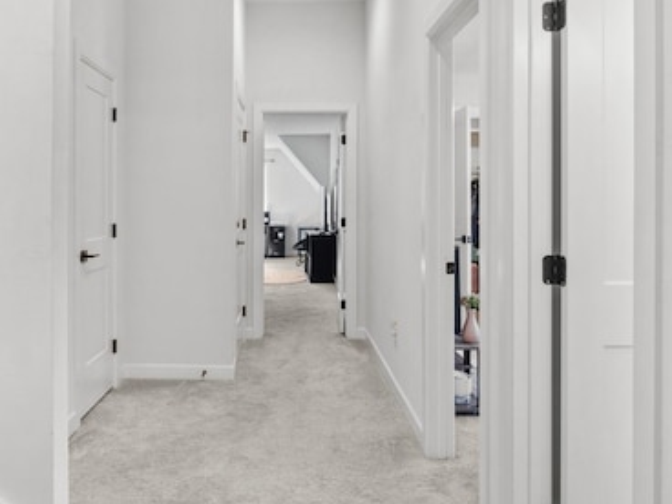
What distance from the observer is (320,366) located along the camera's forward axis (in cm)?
461

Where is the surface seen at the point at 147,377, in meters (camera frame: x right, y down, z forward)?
(-1.30, 0.85, 4.13)

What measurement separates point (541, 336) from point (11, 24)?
1.70 metres

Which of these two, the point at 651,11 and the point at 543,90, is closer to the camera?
the point at 651,11

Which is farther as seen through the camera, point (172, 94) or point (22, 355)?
point (172, 94)

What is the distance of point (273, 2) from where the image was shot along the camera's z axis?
5326 millimetres

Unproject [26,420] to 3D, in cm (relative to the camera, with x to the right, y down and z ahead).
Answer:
(-84, 45, 161)

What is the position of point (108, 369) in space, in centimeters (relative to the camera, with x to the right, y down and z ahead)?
(-144, 74, 380)

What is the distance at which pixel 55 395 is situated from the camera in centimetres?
162

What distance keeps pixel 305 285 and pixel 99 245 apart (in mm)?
5743

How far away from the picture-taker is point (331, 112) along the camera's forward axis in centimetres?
550

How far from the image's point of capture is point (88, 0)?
10.3 ft

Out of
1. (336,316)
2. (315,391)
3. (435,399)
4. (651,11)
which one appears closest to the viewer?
(651,11)

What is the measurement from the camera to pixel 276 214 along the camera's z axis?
13.5 meters

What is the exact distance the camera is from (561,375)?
1.82 metres

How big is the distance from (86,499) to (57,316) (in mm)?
1136

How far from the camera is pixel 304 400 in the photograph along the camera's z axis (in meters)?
3.77

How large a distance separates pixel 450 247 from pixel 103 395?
2.27 meters

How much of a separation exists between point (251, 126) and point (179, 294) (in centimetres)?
192

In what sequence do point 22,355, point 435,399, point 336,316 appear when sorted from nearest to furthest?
point 22,355, point 435,399, point 336,316

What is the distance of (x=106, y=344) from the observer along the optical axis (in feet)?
12.3

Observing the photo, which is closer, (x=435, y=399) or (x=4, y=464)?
(x=4, y=464)

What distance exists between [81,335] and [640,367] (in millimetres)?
2849
